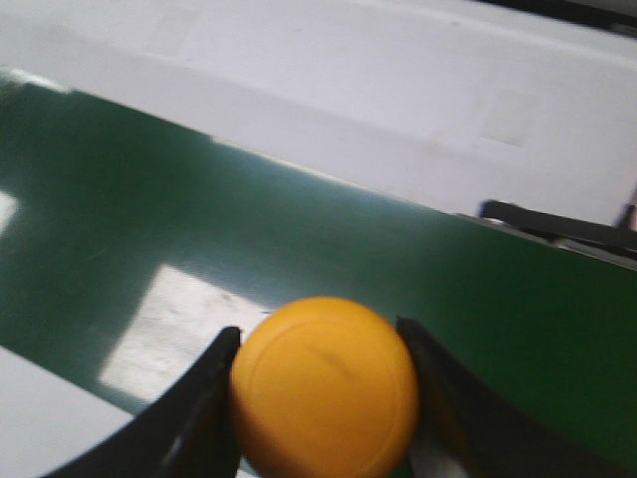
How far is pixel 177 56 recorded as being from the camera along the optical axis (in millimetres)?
399

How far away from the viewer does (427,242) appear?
0.25 m

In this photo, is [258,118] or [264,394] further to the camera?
[258,118]

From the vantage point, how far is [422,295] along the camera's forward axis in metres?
0.24

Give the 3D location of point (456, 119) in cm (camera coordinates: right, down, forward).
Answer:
(9.9, -7.6, 34.7)

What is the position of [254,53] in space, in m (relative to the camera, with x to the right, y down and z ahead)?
(-0.049, -0.138, 0.391)

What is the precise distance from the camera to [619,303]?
0.23 meters

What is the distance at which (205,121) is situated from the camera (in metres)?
0.37

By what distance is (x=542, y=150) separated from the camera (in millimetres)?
331

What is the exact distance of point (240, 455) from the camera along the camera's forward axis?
0.10 m

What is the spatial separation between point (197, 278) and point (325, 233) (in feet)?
0.23

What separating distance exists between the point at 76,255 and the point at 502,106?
0.29 metres

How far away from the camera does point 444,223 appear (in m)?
0.25

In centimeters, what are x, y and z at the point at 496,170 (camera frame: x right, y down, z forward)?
(12.1, -3.8, 32.9)

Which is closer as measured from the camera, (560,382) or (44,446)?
(560,382)

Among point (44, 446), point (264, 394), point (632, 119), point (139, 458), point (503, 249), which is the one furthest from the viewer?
point (632, 119)

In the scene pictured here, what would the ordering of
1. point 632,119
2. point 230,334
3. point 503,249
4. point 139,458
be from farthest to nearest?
point 632,119, point 503,249, point 230,334, point 139,458

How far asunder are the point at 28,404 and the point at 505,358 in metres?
0.29

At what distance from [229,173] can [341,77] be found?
0.475ft

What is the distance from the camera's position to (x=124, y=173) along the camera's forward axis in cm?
28.6

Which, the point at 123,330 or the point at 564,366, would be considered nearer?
the point at 564,366

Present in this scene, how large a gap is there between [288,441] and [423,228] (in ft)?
0.59
